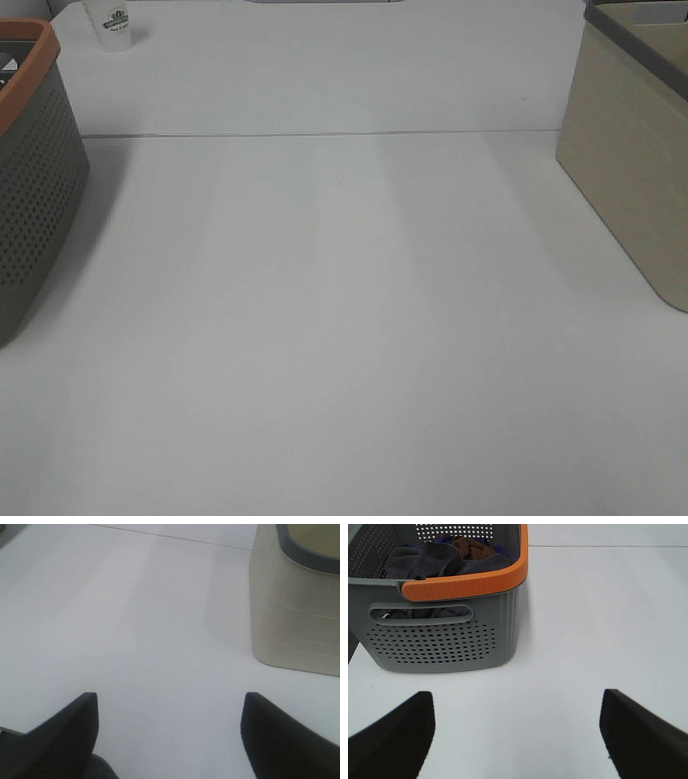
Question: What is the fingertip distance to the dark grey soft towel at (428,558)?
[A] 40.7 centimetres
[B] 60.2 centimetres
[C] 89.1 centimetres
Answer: A

